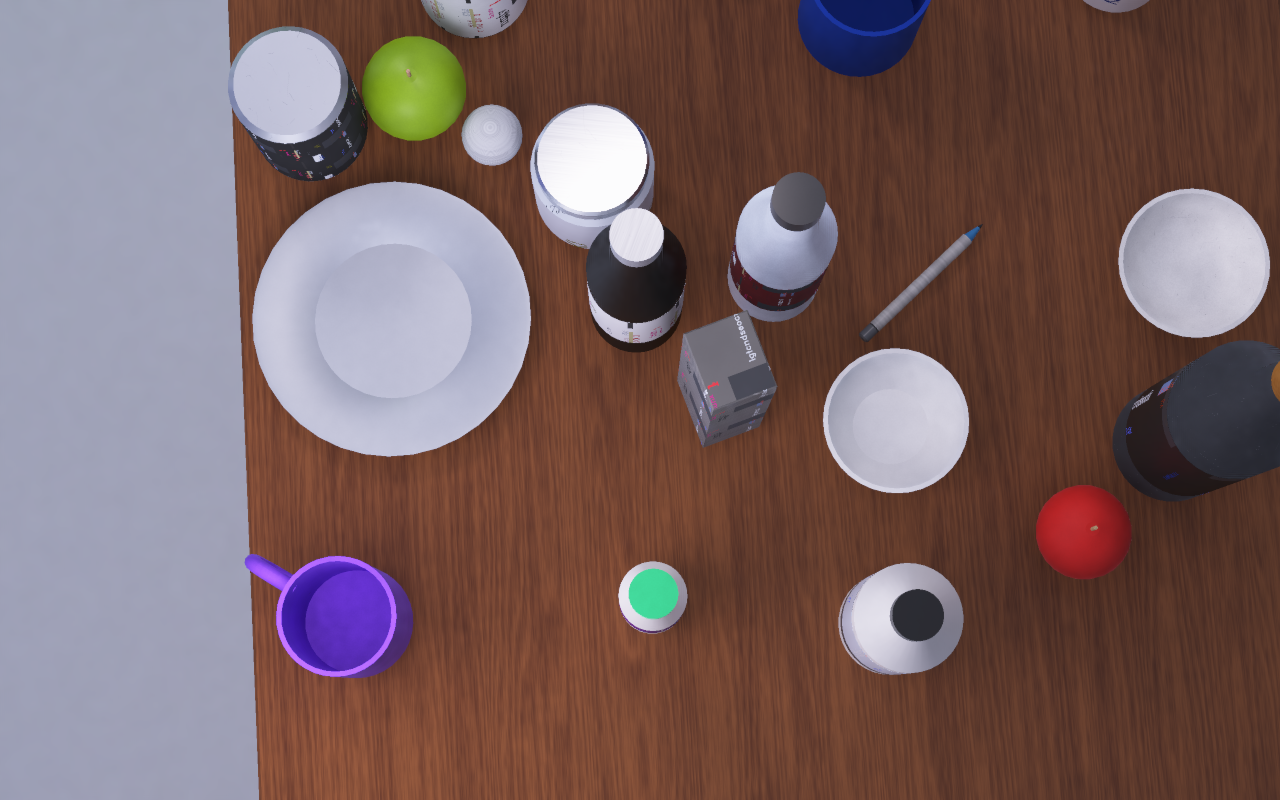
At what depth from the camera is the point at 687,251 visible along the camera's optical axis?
1467mm

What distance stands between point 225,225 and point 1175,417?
134.7cm

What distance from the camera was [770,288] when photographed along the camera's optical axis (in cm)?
134.9

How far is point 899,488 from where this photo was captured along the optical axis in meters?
1.411

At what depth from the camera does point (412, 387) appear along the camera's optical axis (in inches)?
57.11

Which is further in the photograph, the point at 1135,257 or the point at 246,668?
the point at 246,668

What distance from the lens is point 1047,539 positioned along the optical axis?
4.597 ft

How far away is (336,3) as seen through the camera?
1.489m

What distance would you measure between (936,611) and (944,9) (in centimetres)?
43.3

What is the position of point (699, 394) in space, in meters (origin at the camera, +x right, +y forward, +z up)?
(0.035, 1.315, 0.003)

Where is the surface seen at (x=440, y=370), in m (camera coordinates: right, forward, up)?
(-0.130, 1.452, 0.019)

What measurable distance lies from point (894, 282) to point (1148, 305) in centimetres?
16.5

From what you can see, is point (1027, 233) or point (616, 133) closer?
point (616, 133)

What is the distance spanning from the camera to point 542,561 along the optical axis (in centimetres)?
144.0

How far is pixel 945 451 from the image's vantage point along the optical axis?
4.697 feet

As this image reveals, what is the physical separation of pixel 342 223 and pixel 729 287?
25.6 cm

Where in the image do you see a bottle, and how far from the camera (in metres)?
(652, 597), 1.338 metres

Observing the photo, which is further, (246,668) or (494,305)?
(246,668)
